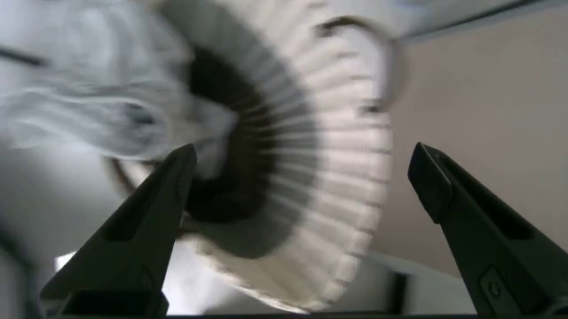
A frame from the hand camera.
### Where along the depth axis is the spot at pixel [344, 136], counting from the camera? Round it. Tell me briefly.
Around 48 cm.

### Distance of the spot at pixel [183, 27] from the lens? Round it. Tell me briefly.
Close to 52 cm.

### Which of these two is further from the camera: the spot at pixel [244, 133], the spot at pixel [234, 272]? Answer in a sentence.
The spot at pixel [244, 133] is more distant.

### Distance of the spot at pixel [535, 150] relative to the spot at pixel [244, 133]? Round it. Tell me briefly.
Looks like 74 cm.

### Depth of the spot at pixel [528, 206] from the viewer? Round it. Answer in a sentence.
It's roughly 70 cm from the lens.

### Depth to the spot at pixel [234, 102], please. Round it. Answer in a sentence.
I'd estimate 69 cm.

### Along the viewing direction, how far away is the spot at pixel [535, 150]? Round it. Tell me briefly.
Close to 71 cm.

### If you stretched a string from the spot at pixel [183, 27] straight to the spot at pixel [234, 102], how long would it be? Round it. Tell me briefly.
Roughly 21 cm in a straight line.

